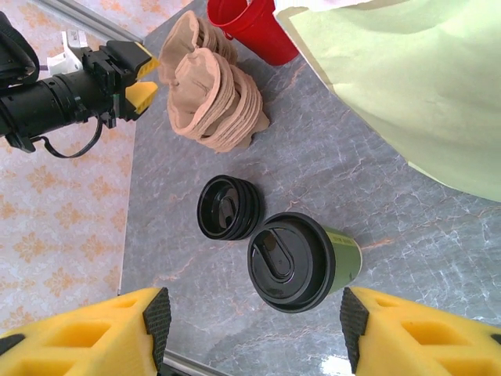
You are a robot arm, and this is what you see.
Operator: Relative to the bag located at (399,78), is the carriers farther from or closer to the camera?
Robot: farther
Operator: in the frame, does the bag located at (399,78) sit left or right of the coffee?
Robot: right
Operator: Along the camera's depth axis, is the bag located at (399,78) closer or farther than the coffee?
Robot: closer
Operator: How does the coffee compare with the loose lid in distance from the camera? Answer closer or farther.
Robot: closer
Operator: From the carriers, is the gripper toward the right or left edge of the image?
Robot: right
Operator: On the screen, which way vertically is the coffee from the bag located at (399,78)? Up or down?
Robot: down
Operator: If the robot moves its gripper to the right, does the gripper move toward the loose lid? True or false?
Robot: False.
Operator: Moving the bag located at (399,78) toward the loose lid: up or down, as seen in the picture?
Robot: down
